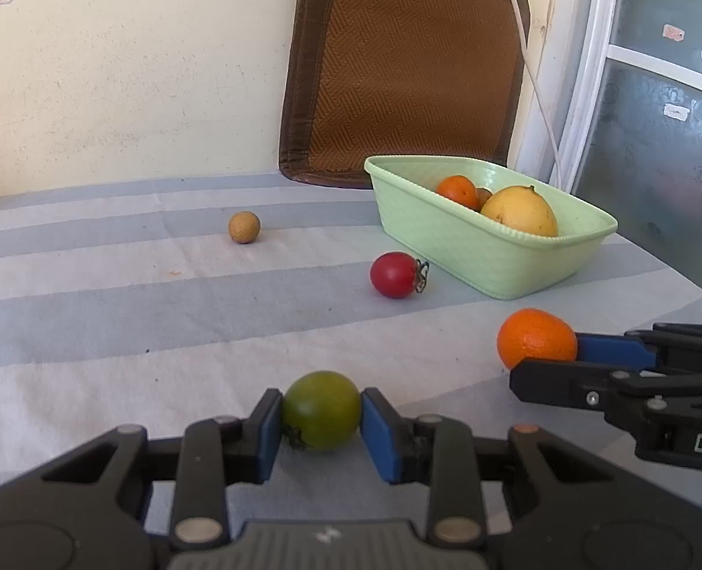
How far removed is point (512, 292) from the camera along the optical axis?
27.9 cm

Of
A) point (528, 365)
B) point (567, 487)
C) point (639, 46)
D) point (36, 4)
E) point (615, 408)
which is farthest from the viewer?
point (639, 46)

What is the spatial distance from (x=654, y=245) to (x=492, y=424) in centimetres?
55.2

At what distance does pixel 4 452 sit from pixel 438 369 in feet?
0.657

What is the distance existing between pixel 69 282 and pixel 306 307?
0.481ft

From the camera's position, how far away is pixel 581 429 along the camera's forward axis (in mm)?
187

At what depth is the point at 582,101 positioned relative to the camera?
58.2cm

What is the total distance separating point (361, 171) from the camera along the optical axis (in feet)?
1.686

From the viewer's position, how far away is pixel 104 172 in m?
0.412

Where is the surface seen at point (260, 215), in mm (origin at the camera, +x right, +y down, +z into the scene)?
(-75, -58, 357)

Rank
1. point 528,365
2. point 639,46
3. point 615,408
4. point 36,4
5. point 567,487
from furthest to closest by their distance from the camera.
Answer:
point 639,46, point 36,4, point 528,365, point 615,408, point 567,487

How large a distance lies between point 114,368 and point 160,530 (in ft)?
0.289

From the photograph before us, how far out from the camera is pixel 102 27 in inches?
13.02

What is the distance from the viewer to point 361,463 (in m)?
0.156

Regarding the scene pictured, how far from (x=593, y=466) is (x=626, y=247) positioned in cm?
48.0

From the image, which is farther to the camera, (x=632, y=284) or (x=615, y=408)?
(x=632, y=284)

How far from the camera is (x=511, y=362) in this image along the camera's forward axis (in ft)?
0.605

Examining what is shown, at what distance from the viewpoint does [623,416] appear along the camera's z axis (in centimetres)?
12.6

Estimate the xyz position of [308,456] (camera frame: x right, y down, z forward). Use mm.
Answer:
(-15, 64, 155)

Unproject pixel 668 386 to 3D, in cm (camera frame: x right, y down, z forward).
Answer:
(11.1, 3.4, 12.0)

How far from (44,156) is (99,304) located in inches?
11.04

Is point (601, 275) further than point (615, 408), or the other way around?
point (601, 275)

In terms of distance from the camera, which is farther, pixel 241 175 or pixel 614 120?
pixel 614 120
